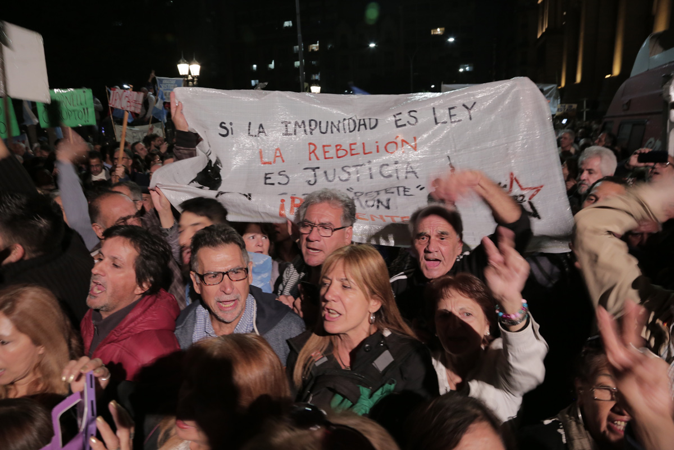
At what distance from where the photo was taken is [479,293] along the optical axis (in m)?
2.62

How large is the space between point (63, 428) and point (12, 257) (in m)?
1.44

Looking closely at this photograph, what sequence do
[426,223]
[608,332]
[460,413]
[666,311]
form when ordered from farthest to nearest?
[426,223] > [666,311] > [460,413] > [608,332]

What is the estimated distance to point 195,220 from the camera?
12.6 feet

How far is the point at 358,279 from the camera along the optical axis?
264 cm

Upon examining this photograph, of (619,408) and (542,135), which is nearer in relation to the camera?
(619,408)

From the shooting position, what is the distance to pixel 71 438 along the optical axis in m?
1.86

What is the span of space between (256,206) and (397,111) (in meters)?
1.38

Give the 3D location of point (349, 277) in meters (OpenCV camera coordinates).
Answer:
(0.07, 0.28, 2.64)

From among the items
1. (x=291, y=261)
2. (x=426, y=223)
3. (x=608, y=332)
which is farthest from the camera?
(x=291, y=261)

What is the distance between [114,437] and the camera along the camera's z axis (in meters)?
1.84

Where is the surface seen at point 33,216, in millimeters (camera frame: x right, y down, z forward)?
(-1761, -47, 2914)

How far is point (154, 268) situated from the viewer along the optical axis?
2934 mm

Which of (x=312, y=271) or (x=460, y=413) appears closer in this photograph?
(x=460, y=413)

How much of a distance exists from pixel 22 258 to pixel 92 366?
1310mm

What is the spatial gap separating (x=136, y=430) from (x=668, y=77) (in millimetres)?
6108

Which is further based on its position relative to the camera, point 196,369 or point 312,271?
point 312,271

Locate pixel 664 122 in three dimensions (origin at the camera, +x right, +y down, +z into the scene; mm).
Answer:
(3509, -1097, 5367)

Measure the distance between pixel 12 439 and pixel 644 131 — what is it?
1046 centimetres

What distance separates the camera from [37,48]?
3.94 metres

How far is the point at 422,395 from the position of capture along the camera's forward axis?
2.33 m

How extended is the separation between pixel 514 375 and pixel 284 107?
2.83 meters

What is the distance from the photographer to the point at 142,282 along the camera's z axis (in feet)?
9.48
